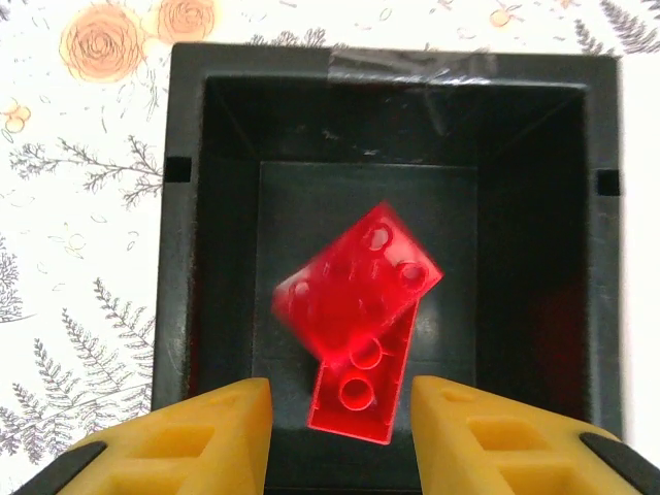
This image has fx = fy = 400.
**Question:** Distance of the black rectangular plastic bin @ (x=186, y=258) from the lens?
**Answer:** 102 millimetres.

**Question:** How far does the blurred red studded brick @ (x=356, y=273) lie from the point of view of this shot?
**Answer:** 140 millimetres.

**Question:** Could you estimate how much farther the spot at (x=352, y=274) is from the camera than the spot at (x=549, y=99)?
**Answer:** 29 millimetres.

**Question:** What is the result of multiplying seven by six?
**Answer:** Forty-two

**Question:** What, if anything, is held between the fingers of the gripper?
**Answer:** The gripper does not appear to be holding anything between its fingers.

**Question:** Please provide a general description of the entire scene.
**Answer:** The photo looks down into a black rectangular bin containing two red toy bricks, one of which is blurred and overlaps the other. Two yellow gripper fingers extend into view from the bottom edge. The bin rests on a white surface printed with flowers and leafy sprigs.

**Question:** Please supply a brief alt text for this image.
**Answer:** Red toy bricks in a black bin below a yellow gripper

